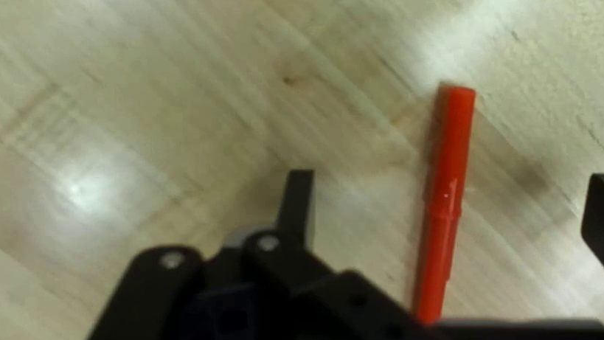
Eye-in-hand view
Q: Check the photo: how much farther is the surface at (403, 290) than the surface at (386, 34) (centimeters)?
A: Around 2.8 cm.
Q: Compare the depth of the surface at (501, 289) and the surface at (94, 26). Which is farther?
A: The surface at (501, 289).
Q: Tell me the distance from the viewpoint to the surface at (268, 1). I need it in centimeters.
A: Around 14.9 cm.
Q: Distance of the surface at (158, 29) from the lens (centimeters)?
A: Around 15.2 cm.
Q: Give me the range from the camera to the surface at (464, 209). I need it in centimeters.
A: Around 17.0 cm.
Q: Report the point-to-point distance between the surface at (501, 289) and the surface at (94, 26). I need it in centimeters.
A: Around 15.0 cm.
Q: How far do you reckon the surface at (386, 34) is from the surface at (464, 209) (centimeters)?
A: Around 6.1 cm.
